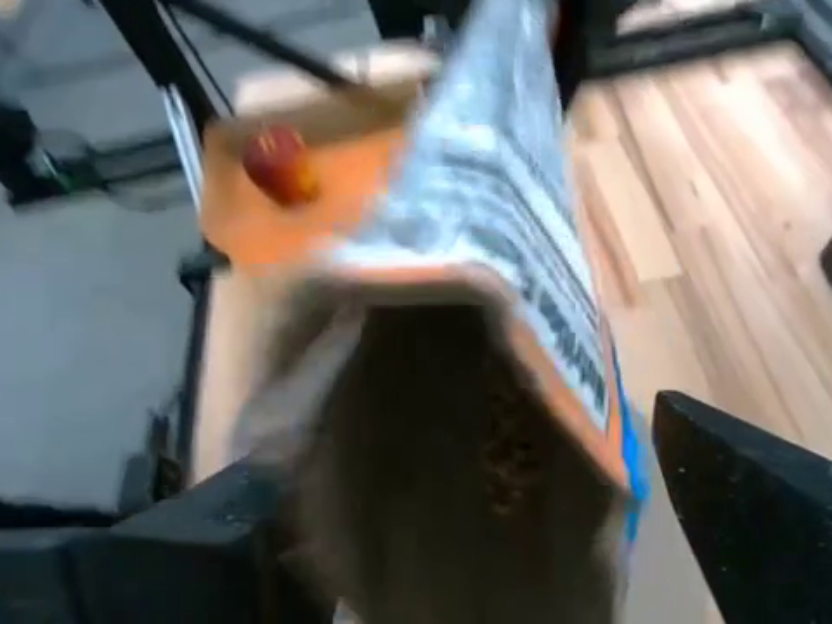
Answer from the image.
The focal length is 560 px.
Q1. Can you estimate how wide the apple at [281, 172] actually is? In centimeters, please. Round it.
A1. approx. 7 centimeters

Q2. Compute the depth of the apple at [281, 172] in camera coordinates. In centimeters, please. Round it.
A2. approx. 59 centimeters

